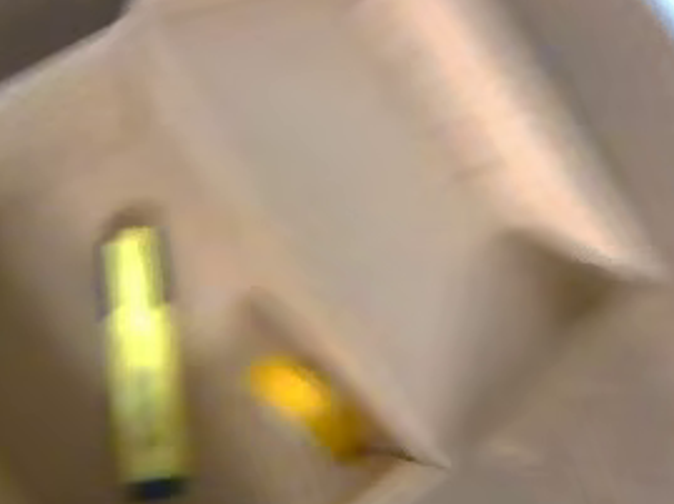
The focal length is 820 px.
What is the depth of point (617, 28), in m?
0.452
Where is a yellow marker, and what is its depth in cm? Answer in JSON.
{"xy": [141, 324], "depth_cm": 36.2}
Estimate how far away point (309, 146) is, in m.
0.325
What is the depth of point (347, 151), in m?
0.338
